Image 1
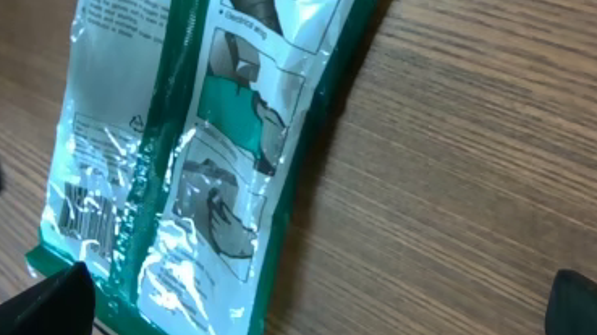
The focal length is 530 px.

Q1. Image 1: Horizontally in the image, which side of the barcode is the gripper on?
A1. right

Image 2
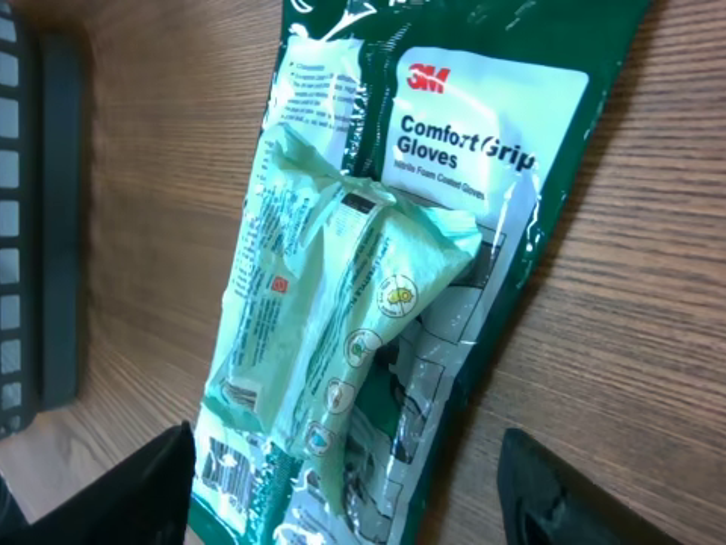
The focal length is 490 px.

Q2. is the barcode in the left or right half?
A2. left

